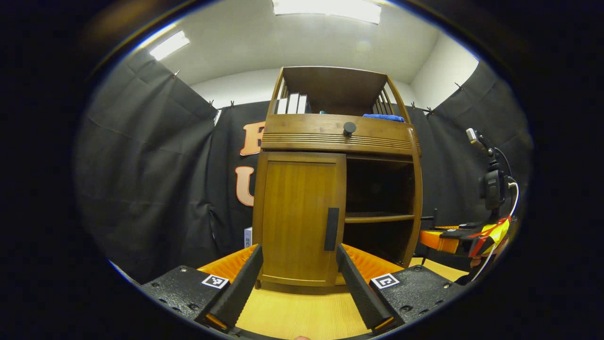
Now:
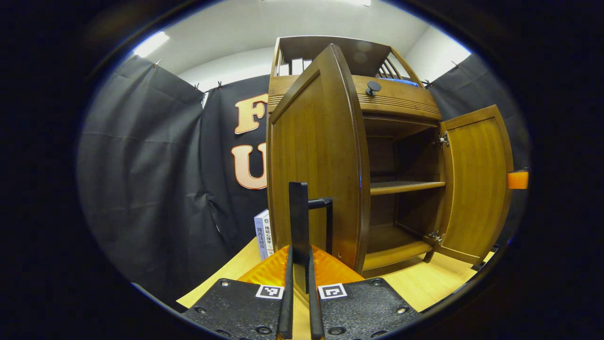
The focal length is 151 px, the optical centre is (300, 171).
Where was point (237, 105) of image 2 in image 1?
[245, 127]
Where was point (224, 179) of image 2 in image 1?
[226, 194]
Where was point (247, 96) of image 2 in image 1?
[255, 119]
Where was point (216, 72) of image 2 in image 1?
[229, 89]
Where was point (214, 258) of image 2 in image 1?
[206, 261]
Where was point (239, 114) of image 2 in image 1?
[246, 137]
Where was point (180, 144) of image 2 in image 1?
[191, 156]
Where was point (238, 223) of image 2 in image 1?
[233, 234]
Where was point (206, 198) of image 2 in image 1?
[207, 208]
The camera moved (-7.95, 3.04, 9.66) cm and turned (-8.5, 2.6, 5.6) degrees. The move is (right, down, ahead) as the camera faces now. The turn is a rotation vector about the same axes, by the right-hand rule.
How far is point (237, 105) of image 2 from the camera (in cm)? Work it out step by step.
Match in image 1: (245, 127)
Lens distortion: too large to triangulate
Estimated depth ~ 89.5 cm
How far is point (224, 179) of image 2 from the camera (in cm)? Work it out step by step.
Match in image 1: (226, 194)
Lens distortion: too large to triangulate
Estimated depth ~ 92.8 cm
